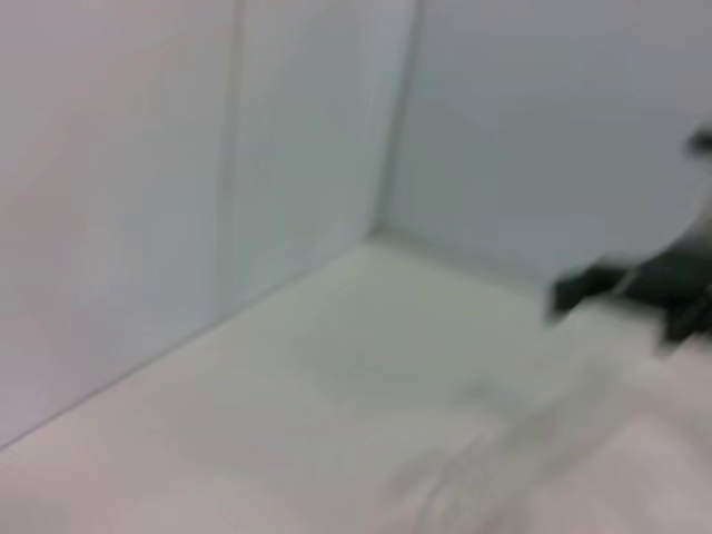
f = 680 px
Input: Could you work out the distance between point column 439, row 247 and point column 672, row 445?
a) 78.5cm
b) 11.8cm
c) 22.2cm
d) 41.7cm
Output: d) 41.7cm
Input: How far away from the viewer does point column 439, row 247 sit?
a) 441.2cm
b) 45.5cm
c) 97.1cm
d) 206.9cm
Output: c) 97.1cm
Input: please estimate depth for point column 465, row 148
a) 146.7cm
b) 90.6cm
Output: b) 90.6cm
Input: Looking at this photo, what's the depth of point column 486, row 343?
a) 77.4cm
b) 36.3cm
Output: a) 77.4cm
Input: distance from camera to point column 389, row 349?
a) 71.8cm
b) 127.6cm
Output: a) 71.8cm
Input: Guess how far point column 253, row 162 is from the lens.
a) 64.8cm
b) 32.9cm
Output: a) 64.8cm
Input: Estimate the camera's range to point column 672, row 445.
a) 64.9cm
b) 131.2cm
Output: a) 64.9cm
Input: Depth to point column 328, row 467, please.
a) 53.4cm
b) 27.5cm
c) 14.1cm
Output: a) 53.4cm
